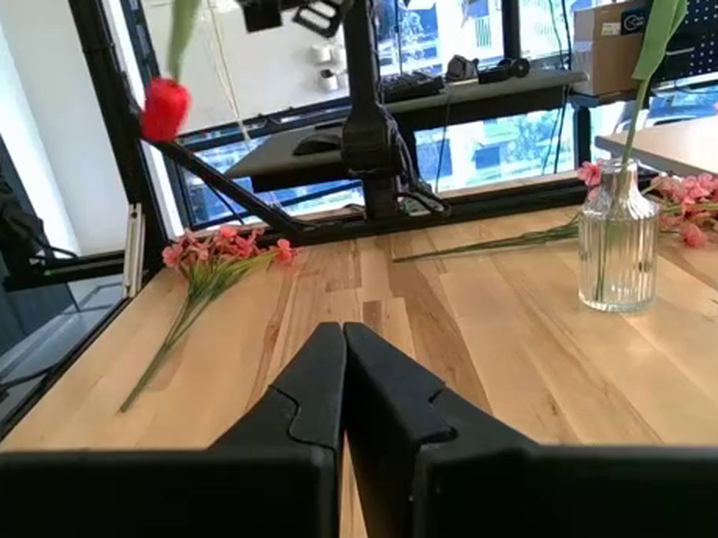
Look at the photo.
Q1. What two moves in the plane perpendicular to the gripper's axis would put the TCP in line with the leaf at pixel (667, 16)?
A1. 0.270 metres right, 0.093 metres up.

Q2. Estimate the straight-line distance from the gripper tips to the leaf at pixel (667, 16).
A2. Roughly 0.437 metres.

